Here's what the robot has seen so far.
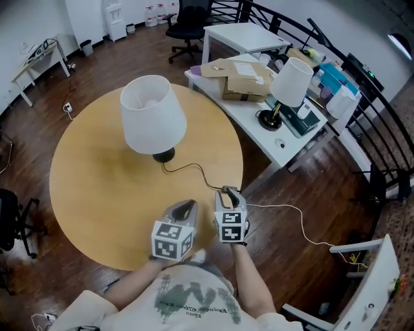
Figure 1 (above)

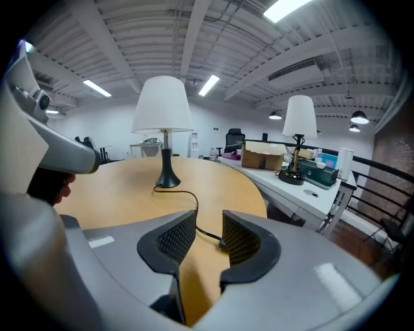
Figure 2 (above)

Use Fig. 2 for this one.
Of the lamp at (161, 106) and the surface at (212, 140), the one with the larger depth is the surface at (212, 140).
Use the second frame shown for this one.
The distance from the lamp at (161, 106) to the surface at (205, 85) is 2.77 m.
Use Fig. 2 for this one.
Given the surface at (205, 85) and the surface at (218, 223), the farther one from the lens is the surface at (205, 85).
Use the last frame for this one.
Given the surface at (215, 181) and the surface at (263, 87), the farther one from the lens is the surface at (263, 87).
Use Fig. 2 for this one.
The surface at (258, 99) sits 3.89 m from the camera.
